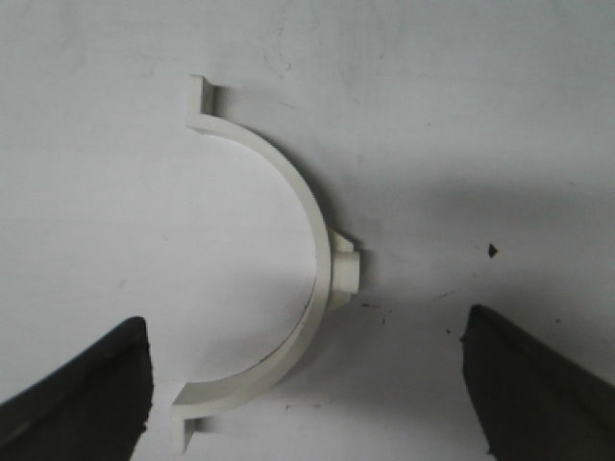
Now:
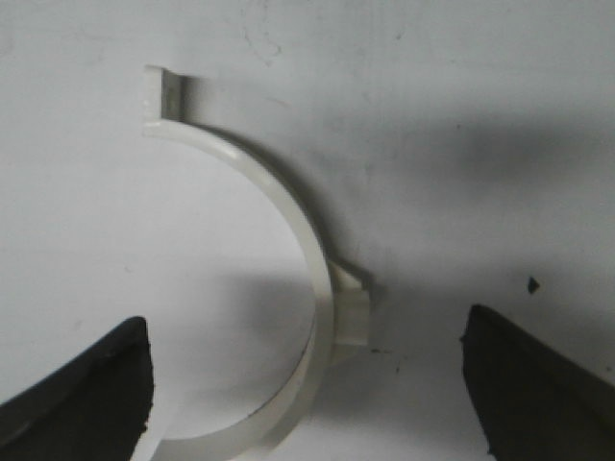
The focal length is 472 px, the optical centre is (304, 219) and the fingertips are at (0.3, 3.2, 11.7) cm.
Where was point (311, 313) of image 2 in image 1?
[313, 274]
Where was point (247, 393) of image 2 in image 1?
[259, 341]
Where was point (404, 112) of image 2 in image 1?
[386, 114]
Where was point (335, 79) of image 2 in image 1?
[333, 88]
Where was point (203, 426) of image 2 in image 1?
[221, 371]
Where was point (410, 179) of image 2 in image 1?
[392, 165]
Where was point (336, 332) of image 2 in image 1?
[332, 283]
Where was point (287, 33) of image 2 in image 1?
[296, 54]
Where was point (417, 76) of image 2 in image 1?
[396, 86]
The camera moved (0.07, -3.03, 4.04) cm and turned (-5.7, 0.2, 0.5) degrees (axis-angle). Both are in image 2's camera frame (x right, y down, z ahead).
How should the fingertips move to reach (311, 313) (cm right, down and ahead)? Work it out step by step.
In image 1: (313, 274)
Lens distortion: small
Without the rotation = (313, 274) rotated by (5.7, -0.2, -0.5) degrees = (312, 227)
Disparity in y = 227 - 313 = -86 px
Pixels from centre = 227 - 219 = 8 px
Depth = (focal length × move down - pixels from centre × move ahead) / disparity = (472 × (-3.03) - 8 × 4.04) / (-86) = (-1430.16 - 32.32) / (-86) = -1462.48 / (-86) = 17.0 cm
Right of the camera = (x - centre x) × depth / focal length = (311 - 304) × 17.0 / 472 = 0.3 cm
Down from the camera = (y - centre y) × depth / focal length = (313 - 219) × 17.0 / 472 = 3.4 cm
Offset = (right, down, depth) - fingertips = (0.3, 3.4, 17.0) - (0.3, 3.2, 11.7) = (0.0, 0.2, 5.3) cm
Between the fingers? no
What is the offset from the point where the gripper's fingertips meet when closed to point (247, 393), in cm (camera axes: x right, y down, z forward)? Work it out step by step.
In image 1: (259, 341)
Lens distortion: small
Without the rotation = (259, 341) rotated by (5.7, -0.2, -0.5) degrees = (259, 292)
Disparity in y = 292 - 393 = -101 px
Pixels from centre = 292 - 219 = 73 px
Depth = (focal length × move down - pixels from centre × move ahead) / disparity = (472 × (-3.03) - 73 × 4.04) / (-101) = (-1430.16 - 294.92) / (-101) = -1725.08 / (-101) = 17.1 cm
Right of the camera = (x - centre x) × depth / focal length = (247 - 304) × 17.1 / 472 = -2.1 cm
Down from the camera = (y - centre y) × depth / focal length = (393 - 219) × 17.1 / 472 = 6.3 cm
Offset = (right, down, depth) - fingertips = (-2.1, 6.3, 17.1) - (0.3, 3.2, 11.7) = (-2.4, 3.1, 5.4) cm
Between the fingers? no
